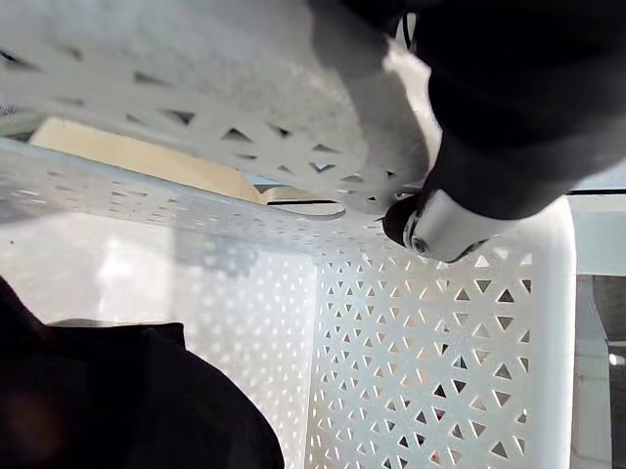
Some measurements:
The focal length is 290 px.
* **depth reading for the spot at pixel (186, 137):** 66 mm
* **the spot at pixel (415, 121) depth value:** 66 mm
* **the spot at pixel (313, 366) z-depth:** 278 mm
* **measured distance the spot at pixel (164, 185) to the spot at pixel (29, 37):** 78 mm
